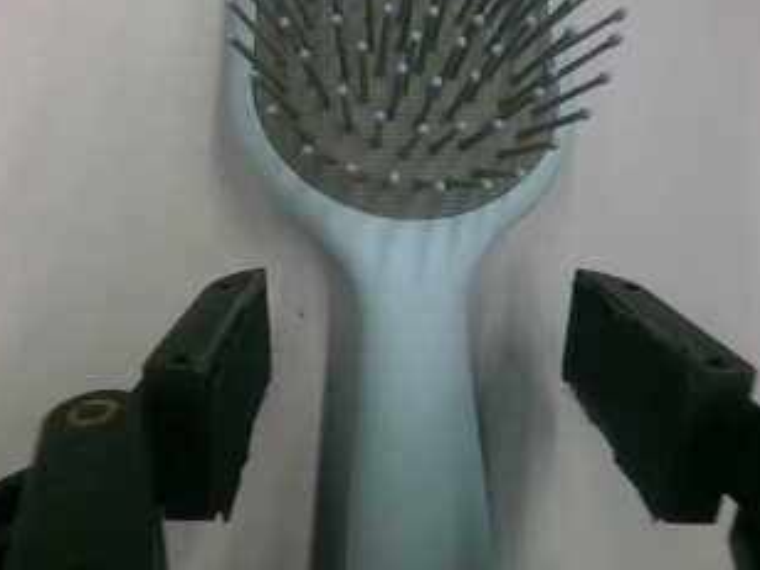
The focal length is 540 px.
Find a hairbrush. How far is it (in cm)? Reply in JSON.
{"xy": [403, 95], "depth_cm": 8.9}
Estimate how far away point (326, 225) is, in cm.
9.5
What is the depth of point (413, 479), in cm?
8.9
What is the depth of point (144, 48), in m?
0.13
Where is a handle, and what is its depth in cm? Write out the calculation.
Position in the image: (418, 526)
Endpoints: (356, 421), (475, 421)
Size in pixels = 475 - 356 = 119 px
Physical size ≈ 2.1 cm
Depth = focal length * physical size / size in pixels = 540 * 2.1 / 119 = 9.5 cm
